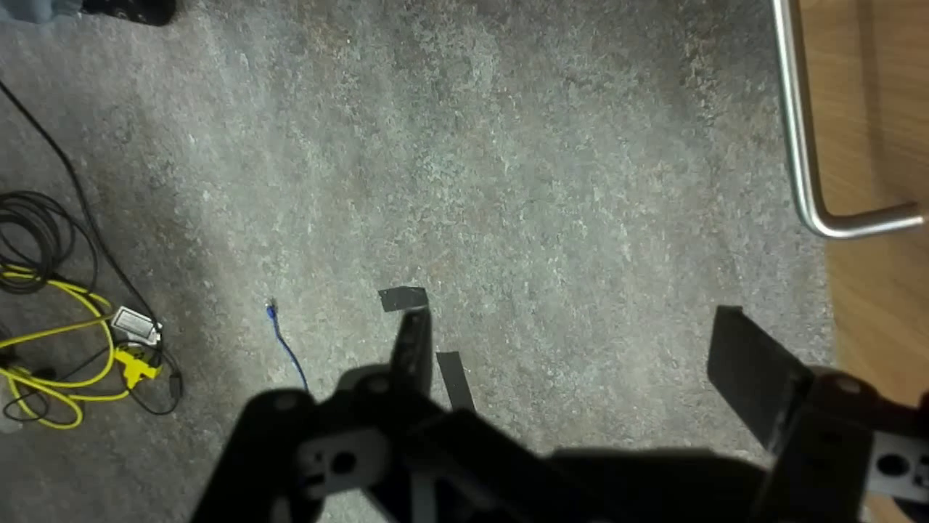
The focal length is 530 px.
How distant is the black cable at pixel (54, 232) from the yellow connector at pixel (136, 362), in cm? 34
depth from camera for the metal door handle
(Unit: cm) 17
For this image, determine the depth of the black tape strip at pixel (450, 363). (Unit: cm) 111
